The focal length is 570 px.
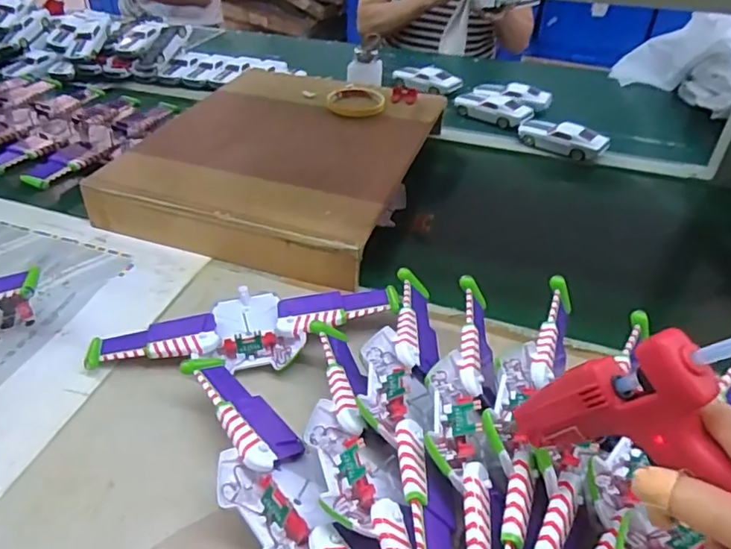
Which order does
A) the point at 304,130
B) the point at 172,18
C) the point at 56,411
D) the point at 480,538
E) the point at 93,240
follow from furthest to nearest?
the point at 172,18
the point at 304,130
the point at 93,240
the point at 56,411
the point at 480,538

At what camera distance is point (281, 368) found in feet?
1.700

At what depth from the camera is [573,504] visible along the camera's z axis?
36.4 cm

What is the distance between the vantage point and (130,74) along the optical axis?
43.28 inches

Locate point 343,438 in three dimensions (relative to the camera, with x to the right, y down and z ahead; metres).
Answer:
(-0.016, 0.120, 0.418)

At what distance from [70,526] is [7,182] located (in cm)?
55.7

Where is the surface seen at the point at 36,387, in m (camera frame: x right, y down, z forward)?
(-0.298, 0.102, 0.495)

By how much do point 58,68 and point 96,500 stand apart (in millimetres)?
986

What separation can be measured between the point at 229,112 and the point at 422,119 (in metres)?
0.298

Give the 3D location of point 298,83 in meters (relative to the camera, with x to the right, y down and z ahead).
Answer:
(-0.114, -0.321, 0.951)

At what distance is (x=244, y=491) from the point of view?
39.1cm

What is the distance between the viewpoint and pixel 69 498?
42.1cm

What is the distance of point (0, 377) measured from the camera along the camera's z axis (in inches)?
19.94

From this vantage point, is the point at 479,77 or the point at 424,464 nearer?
the point at 424,464

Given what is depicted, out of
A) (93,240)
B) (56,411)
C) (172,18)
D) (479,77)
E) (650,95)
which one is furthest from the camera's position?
(172,18)

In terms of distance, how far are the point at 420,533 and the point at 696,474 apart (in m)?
0.154

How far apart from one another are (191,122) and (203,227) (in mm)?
281

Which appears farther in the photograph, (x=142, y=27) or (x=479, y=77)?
(x=479, y=77)

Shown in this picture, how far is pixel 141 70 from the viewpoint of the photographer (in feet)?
3.599

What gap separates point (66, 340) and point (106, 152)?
1.242 feet

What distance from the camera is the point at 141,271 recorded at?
634mm

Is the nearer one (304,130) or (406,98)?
(304,130)

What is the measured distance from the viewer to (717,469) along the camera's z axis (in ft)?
0.907
